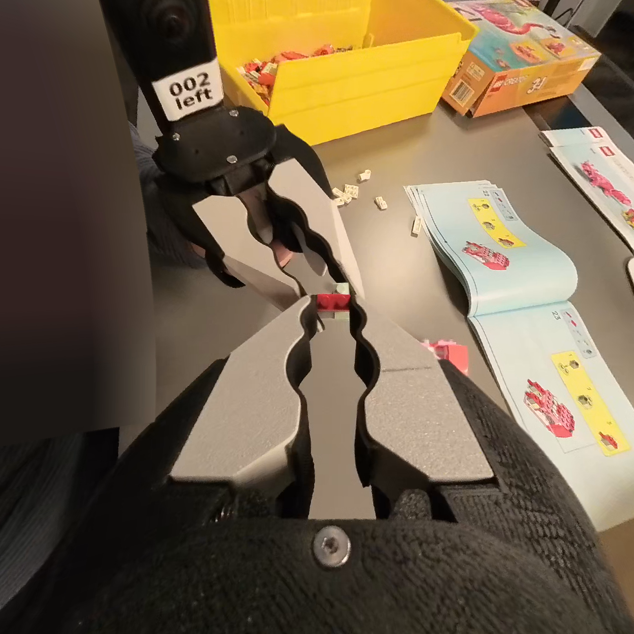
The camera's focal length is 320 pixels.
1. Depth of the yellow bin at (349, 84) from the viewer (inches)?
The yellow bin at (349, 84) lies at roughly 14.1 inches from the camera.
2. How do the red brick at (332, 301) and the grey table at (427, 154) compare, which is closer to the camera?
Between the grey table at (427, 154) and the red brick at (332, 301), the nearer to the camera turns out to be the red brick.
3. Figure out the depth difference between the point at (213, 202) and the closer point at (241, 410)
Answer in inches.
Taking the point at (241, 410) as the reference, the point at (213, 202) is farther away by 4.1 inches.
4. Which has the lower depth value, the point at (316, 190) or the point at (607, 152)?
Comparing how far the point at (316, 190) and the point at (607, 152) are from the camera, the nearer is the point at (316, 190).
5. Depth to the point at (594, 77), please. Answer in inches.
From where the picture was taken, the point at (594, 77) is about 87.9 inches away.
